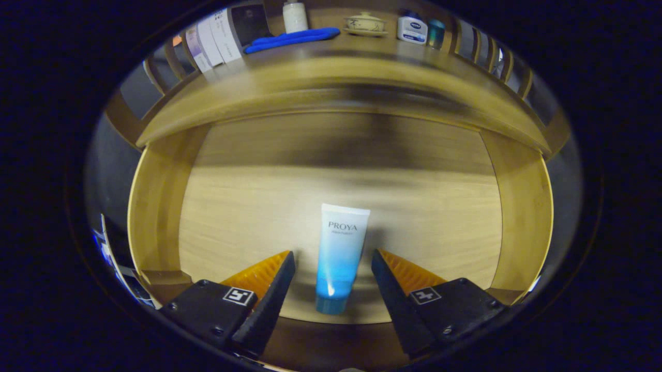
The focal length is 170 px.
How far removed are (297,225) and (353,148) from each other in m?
0.117

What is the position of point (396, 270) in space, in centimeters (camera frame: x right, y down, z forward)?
(4.4, 6.8, 10.0)

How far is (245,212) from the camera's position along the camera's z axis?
0.554 feet

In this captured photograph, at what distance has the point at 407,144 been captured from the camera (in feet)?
0.614

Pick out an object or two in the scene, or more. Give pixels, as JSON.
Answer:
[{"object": "wooden drawer", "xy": [160, 206]}, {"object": "lidded ceramic dish", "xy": [365, 24]}, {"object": "countertop", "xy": [331, 66]}, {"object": "white-to-blue cosmetic tube", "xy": [339, 256]}, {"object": "small white jar", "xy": [412, 28]}, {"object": "blue cloth", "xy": [292, 39]}]

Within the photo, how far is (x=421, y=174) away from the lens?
172 millimetres

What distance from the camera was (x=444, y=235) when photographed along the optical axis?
0.474 feet

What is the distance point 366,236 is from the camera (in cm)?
15.4

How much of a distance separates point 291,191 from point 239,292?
0.129m

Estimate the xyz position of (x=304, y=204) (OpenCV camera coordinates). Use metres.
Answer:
(-0.032, 0.019, 0.170)

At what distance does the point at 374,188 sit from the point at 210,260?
0.751ft

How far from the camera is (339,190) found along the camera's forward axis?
17.3 cm

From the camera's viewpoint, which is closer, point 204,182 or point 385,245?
point 385,245

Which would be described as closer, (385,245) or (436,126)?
(385,245)

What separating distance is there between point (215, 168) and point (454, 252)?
13.04 inches

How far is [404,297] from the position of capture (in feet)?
0.222

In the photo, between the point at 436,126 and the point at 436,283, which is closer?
the point at 436,283

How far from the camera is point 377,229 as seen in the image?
15.6cm
